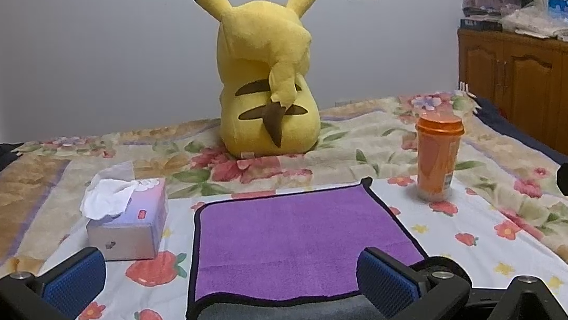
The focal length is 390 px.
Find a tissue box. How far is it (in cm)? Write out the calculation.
Pixel: (132, 233)
Endpoints: (124, 210), (156, 255)
Apparent size = sqrt((156 - 124)^2 + (255 - 210)^2) = 55 px
Actual size: about 7.2 cm
Distance = focal length * actual size / apparent size = 390 * 7.2 / 55 = 51.1 cm
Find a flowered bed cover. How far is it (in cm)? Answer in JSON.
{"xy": [18, 222], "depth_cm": 61.9}
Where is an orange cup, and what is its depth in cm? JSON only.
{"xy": [439, 129], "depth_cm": 53.5}
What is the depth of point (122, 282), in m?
0.452
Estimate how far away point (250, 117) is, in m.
0.848
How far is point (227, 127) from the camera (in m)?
0.897
